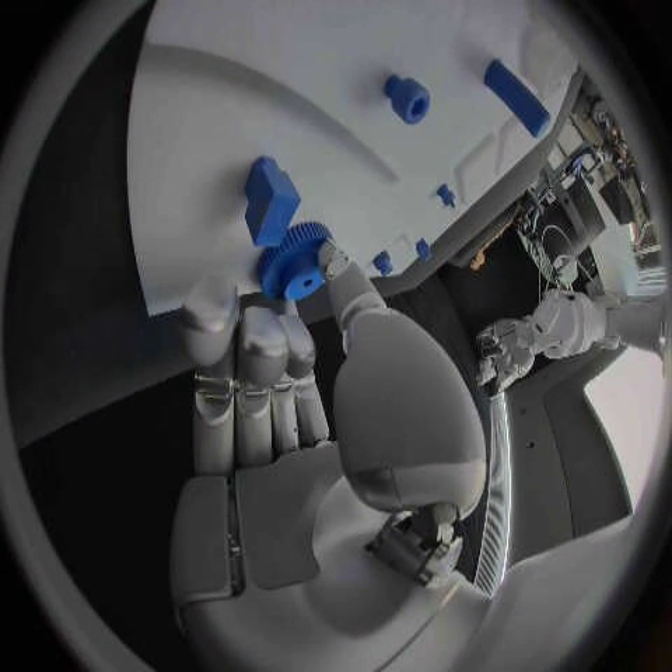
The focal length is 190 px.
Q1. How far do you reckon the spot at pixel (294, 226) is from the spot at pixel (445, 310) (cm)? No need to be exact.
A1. ~252 cm

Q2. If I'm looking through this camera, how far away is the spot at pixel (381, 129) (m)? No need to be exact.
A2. ~0.07 m

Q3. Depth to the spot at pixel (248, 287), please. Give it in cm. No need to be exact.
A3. ~13 cm

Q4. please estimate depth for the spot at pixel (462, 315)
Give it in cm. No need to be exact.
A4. ~257 cm

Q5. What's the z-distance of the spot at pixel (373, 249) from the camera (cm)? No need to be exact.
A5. ~20 cm

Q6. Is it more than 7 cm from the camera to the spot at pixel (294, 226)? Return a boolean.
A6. true

